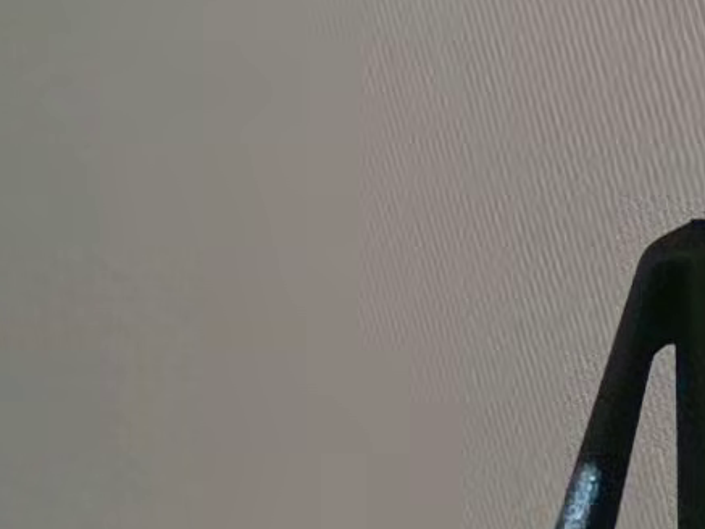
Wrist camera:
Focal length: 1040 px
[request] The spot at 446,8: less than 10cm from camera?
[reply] nope
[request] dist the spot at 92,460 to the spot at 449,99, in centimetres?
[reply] approx 13.8cm
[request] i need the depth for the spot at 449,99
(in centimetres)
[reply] Around 17.1cm.
